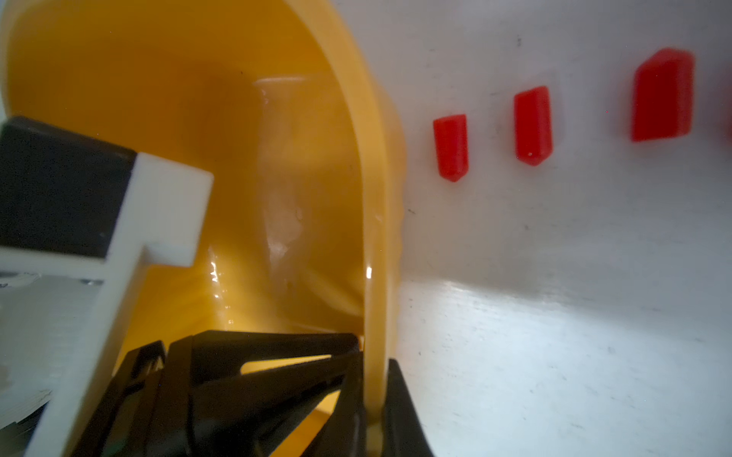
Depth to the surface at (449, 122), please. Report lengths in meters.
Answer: 0.102 m
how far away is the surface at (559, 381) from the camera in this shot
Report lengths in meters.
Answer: 0.117 m
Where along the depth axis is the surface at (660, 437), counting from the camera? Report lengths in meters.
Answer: 0.107 m
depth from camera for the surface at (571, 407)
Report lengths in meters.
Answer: 0.118 m
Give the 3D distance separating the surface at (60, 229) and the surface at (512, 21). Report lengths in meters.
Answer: 0.147 m
